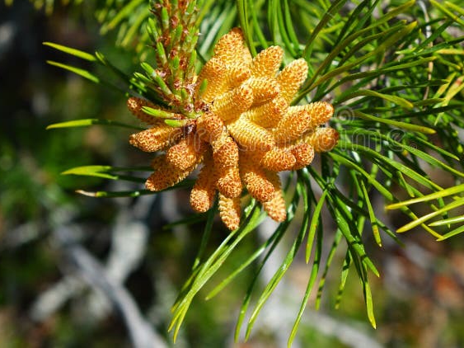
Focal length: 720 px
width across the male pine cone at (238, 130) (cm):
4.5
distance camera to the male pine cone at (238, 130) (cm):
16.2
